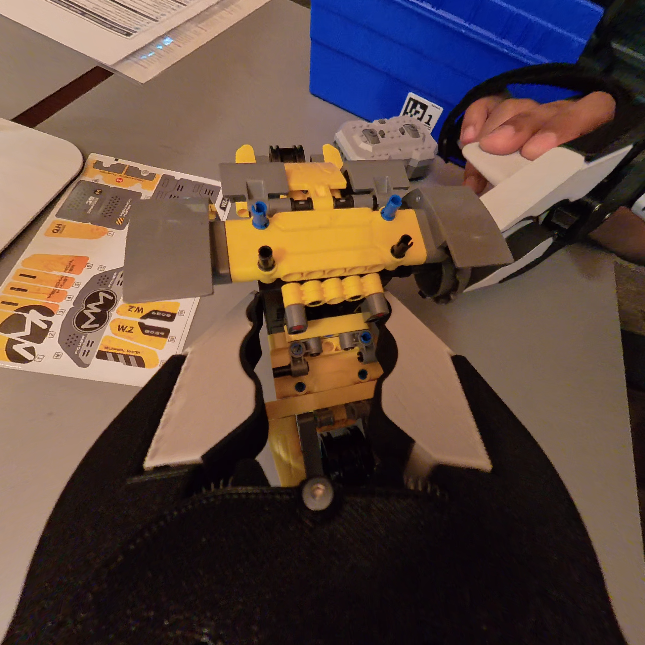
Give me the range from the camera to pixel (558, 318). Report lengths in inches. 10.3
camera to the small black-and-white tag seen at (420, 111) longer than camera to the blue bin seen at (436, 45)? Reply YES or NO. YES
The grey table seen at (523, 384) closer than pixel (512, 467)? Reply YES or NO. NO
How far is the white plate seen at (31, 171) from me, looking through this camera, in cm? 22.0
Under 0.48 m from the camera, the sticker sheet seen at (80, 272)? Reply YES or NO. YES
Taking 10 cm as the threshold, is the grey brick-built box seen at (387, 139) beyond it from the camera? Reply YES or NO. YES
